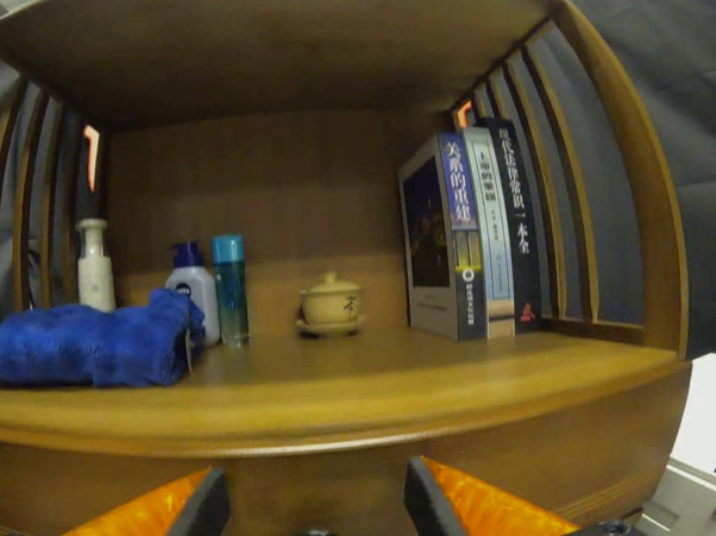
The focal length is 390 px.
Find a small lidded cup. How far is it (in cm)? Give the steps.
Location: (330, 302)
Endpoints: (301, 304), (360, 304)
Apparent span = 360 - 301 = 59 px
Real span ≈ 6.7 cm
Depth = focal length * real span / apparent span = 390 * 6.7 / 59 = 44.3 cm
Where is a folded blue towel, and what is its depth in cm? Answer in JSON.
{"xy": [87, 344], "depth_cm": 22.6}
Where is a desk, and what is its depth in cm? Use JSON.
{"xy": [371, 383], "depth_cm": 23.6}
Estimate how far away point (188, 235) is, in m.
0.494
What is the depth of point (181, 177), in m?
0.487
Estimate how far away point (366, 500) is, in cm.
15.2
